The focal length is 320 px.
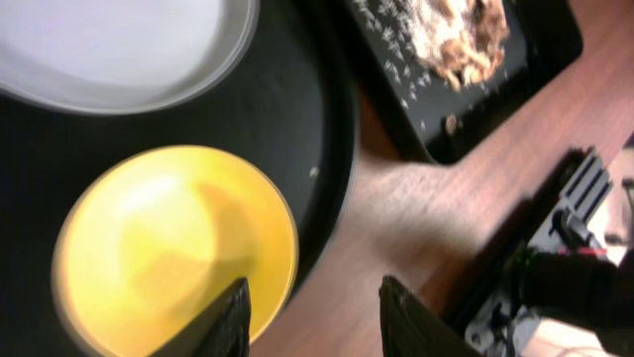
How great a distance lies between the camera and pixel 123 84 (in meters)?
0.207

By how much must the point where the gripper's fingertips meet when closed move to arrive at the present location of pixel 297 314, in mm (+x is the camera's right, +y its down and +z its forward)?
(-14, 70, 151)

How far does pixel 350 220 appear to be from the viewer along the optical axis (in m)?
0.270

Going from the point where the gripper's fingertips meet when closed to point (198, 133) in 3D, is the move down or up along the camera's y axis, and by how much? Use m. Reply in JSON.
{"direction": "up", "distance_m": 0.066}

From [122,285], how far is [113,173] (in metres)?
0.069

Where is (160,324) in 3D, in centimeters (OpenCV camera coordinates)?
(-9.2, 8.5, 18.7)

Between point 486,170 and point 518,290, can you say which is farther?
point 486,170

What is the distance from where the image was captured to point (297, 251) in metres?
0.245

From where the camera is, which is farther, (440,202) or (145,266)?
(440,202)

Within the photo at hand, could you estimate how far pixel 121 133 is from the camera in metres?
0.208

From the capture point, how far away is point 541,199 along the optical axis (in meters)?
0.368

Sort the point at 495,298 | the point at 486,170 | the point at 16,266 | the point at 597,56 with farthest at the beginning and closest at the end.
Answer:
the point at 597,56, the point at 486,170, the point at 495,298, the point at 16,266

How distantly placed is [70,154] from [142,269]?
83 mm

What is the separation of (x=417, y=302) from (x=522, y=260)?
298 millimetres

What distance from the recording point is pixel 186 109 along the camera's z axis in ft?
0.736

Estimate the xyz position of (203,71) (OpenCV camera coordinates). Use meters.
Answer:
(-0.079, -0.075, 0.222)

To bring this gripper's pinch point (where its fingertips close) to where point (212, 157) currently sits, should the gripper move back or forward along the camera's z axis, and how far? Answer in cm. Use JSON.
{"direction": "forward", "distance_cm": 9.0}

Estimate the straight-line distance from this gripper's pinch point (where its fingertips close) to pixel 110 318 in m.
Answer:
0.134

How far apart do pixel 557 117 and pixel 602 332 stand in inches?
10.16

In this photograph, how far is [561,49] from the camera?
367 mm

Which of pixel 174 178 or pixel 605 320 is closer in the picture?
pixel 174 178

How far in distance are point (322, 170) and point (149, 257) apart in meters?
0.137

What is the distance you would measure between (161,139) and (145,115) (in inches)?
0.74

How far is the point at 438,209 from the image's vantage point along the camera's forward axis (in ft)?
1.010

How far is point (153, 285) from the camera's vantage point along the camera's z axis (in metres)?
0.200

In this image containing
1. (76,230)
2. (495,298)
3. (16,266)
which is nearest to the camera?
(76,230)

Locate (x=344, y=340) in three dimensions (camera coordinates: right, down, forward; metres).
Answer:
(0.021, 0.130, 0.259)
